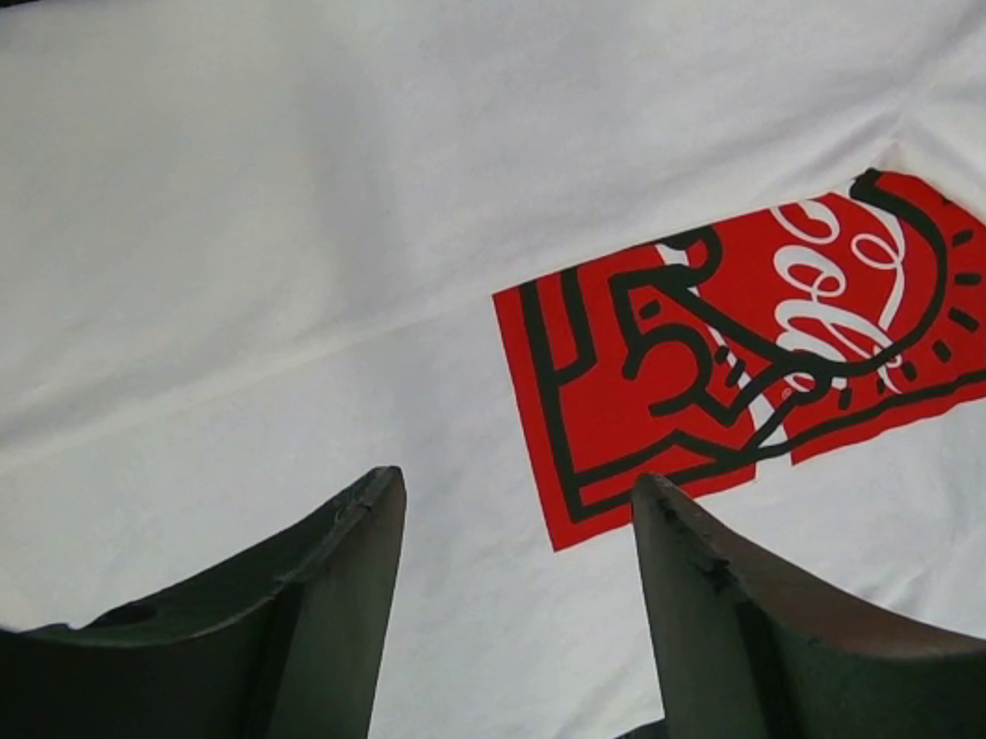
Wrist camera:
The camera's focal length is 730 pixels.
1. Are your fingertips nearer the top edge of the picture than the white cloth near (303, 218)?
No
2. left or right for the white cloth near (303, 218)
Left
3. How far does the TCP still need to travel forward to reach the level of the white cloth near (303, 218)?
0.121 metres
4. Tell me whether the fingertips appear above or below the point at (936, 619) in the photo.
Above
